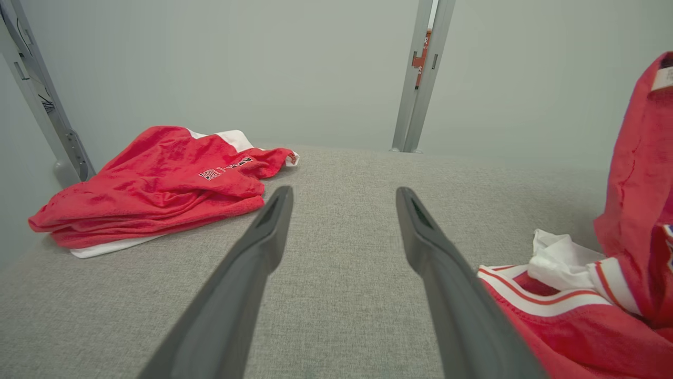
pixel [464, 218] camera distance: 28.5 cm
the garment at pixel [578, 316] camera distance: 16.3 cm
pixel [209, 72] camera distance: 64.8 cm
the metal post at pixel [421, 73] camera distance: 64.2 cm
